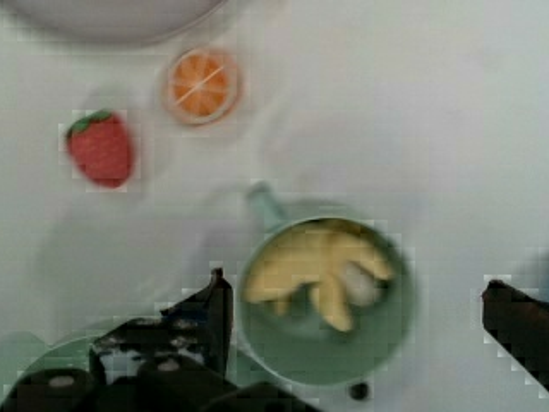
> Camera distance of the spot at (120, 292) (cm)? Leave out the unit.
39.3
> Next, the distance between the spot at (349, 198) and the spot at (21, 38). Answer in cm. Leave out the unit.
27.5
> Give me the depth of the spot at (72, 18). Answer in cm. Leave out the unit.
39.3
> Distance between the spot at (72, 18) and the spot at (225, 266) please
Answer in cm. Leave out the unit.
22.0
> Estimate the distance that separates the spot at (208, 315) and the spot at (446, 301). Answer in cm. Leave out the unit.
31.3
